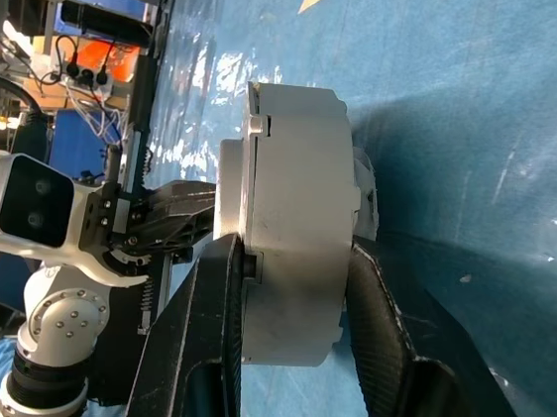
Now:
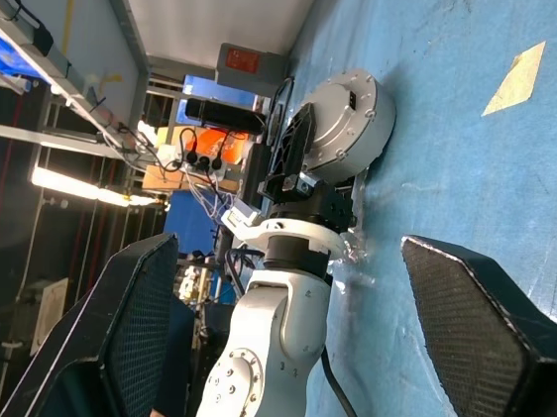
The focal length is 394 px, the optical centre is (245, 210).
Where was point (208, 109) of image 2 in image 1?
[88, 14]
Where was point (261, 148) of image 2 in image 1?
[147, 60]
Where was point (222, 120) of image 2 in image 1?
[105, 29]
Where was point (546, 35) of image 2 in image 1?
out of view
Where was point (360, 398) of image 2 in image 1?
hidden
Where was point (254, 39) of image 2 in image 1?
out of view
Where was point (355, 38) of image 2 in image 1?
out of view
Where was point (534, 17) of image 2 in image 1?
out of view
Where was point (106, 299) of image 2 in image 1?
on the gripper
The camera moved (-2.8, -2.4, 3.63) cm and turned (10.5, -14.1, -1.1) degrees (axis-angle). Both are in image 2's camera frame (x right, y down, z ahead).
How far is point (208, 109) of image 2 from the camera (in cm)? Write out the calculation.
Same point in image 1: (88, 14)
Lens distortion: small
Corrected for the turn = (88, 14) rotated by (-10.5, 14.1, 1.1) degrees = (202, 105)
Disparity in x = 202 - 208 = -6 px, too small to triangulate
Estimated depth ≈ 111.6 cm
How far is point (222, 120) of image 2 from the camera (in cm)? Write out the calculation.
Same point in image 1: (105, 29)
Lens distortion: small
Corrected for the turn = (105, 29) rotated by (-10.5, 14.1, 1.1) degrees = (215, 116)
Disparity in x = 215 - 222 = -7 px, too small to triangulate
Estimated depth ≈ 111.5 cm
